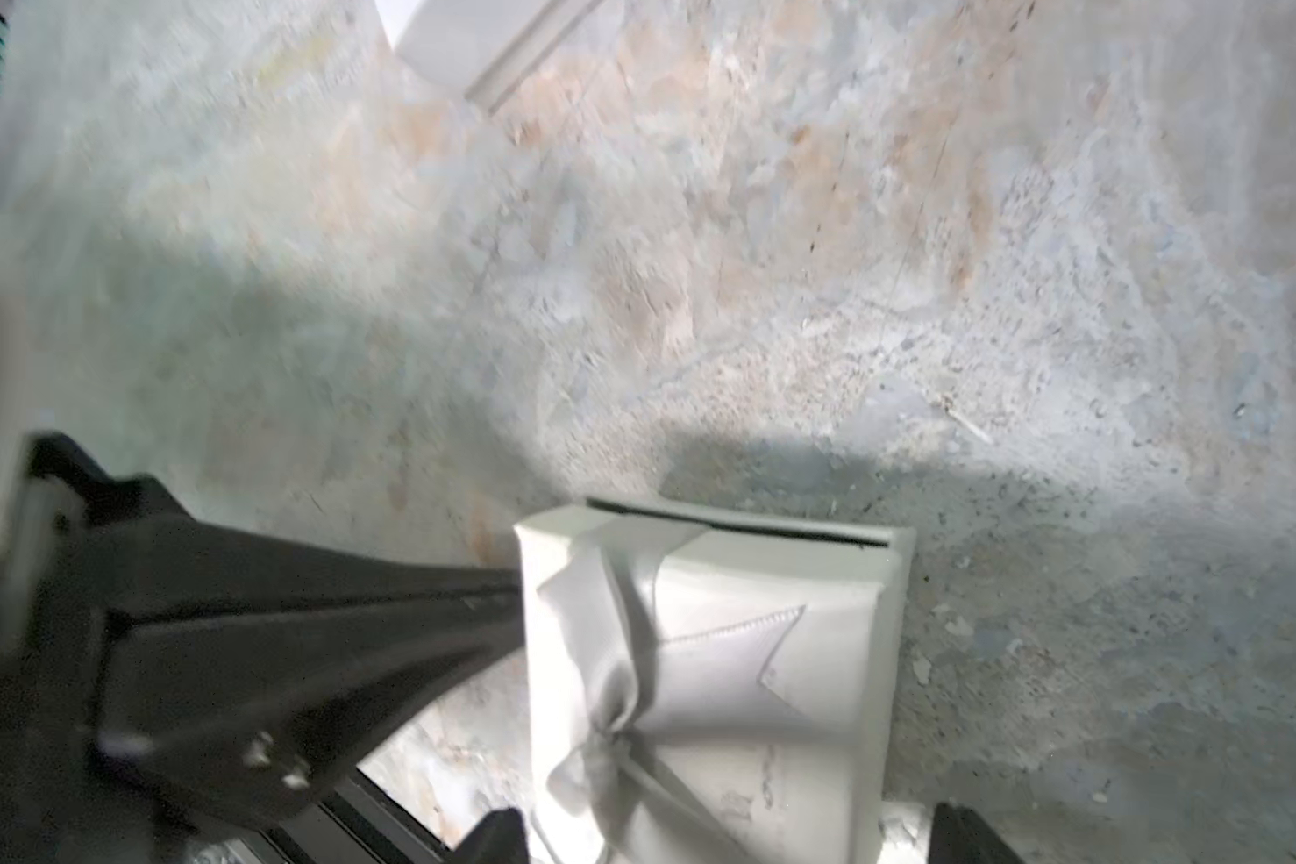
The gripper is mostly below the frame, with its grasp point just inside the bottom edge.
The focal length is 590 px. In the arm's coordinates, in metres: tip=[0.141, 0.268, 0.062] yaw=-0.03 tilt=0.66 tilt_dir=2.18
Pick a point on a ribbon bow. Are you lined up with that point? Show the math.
Ribbon bow: at (679, 690)
Going straight down, the gripper lands at: (815, 738)
Gap right in the picture ~ -0.012 m
Gap up in the picture ~ 0.020 m
Picture right, in the arm's axes = (cos(yaw), sin(yaw)) = (cos(-0.03), sin(-0.03)) = (1.000, -0.030)
Picture up, in the arm's axes = (-sin(yaw), cos(yaw)) = (0.030, 1.000)
Move = gap right * picture right + gap up * picture up = -0.012 * (1.000, -0.030) + 0.020 * (0.030, 1.000) = (-0.011, 0.020) m
New position = tip + move = (0.141, 0.268) + (-0.011, 0.020) = (0.130, 0.288) m
Length of the move = sqrt((-0.011)**2 + 0.020**2) = 0.023 m
Lined up (within 0.02 m)? 0.023 >= 0.02, so no
